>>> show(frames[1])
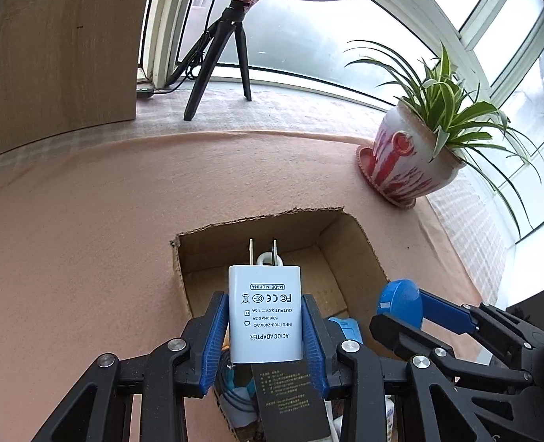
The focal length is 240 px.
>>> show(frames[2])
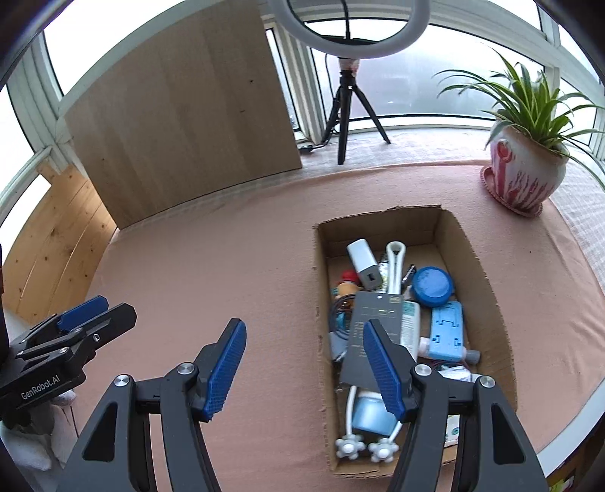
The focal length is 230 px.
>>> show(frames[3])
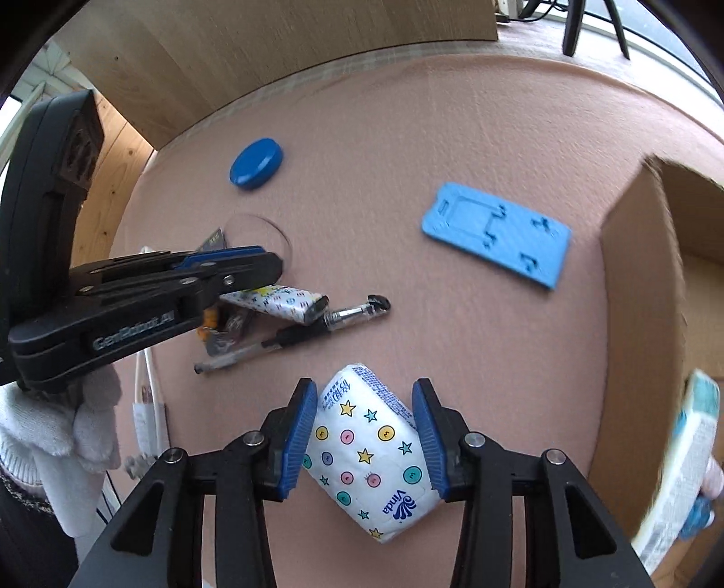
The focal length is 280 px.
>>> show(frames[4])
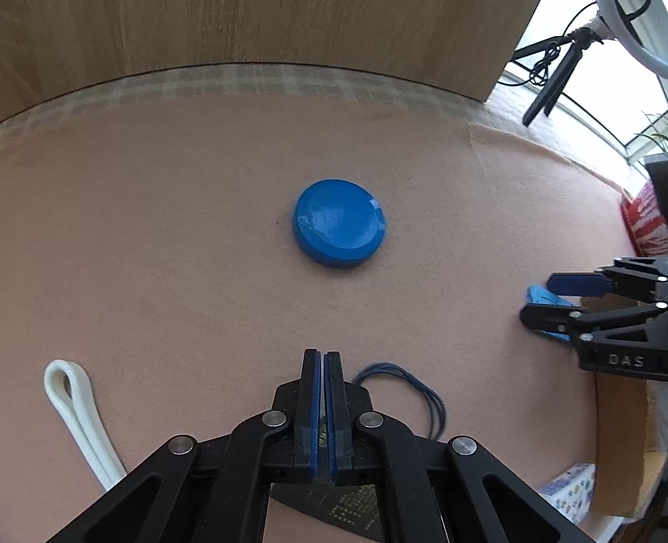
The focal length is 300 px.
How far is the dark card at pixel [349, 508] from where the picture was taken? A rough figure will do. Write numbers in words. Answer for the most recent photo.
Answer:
One hundred sixteen millimetres
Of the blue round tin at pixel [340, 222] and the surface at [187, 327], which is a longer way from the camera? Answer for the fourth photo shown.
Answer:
The blue round tin at pixel [340, 222]
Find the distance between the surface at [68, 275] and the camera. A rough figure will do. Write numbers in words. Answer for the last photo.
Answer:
One hundred sixteen millimetres
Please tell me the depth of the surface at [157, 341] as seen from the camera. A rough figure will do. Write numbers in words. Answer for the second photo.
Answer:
Two hundred ninety-six millimetres
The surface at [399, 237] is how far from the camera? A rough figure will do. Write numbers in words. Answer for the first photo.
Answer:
Three hundred fifty-two millimetres
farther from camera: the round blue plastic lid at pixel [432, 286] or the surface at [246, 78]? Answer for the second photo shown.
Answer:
The surface at [246, 78]
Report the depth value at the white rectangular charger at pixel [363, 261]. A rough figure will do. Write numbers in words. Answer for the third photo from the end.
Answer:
Two hundred thirty-three millimetres
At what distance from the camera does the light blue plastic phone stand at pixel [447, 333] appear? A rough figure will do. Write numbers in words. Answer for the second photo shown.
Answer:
One hundred eighty-seven millimetres
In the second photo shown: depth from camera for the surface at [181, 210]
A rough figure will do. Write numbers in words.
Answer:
Four hundred seventy-one millimetres
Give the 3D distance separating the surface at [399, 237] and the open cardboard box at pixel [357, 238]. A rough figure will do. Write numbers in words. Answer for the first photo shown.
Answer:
One hundred seventy-three millimetres
